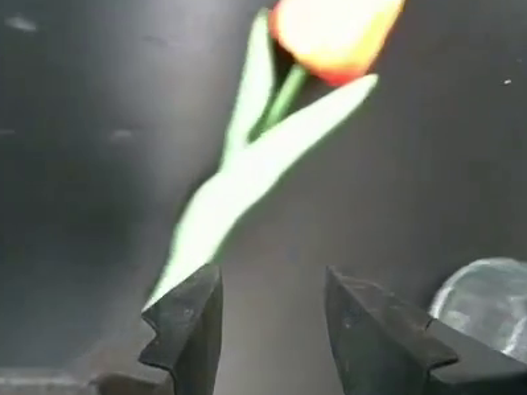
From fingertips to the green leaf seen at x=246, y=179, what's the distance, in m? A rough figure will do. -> 0.05 m
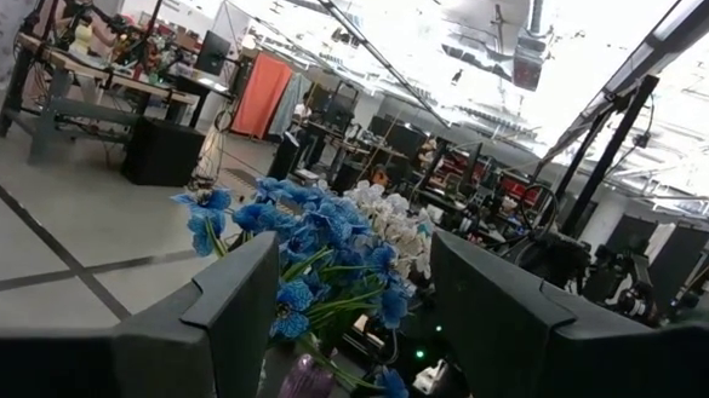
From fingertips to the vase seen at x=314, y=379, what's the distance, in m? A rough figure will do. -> 0.45 m
